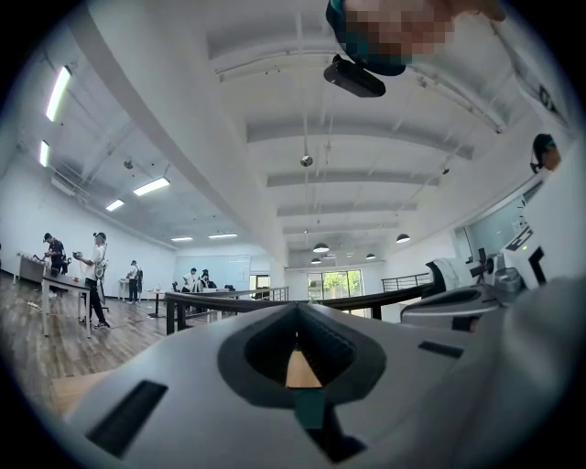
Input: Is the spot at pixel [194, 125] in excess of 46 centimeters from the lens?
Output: yep
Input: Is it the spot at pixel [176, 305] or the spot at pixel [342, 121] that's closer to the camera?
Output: the spot at pixel [176, 305]
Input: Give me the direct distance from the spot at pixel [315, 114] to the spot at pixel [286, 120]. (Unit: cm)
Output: roughly 50 centimeters
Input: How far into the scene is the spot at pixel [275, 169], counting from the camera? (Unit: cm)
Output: roughly 314 centimeters
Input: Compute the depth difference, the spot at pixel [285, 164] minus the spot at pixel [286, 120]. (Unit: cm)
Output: roughly 103 centimeters
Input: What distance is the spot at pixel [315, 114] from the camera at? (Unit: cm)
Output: roughly 186 centimeters
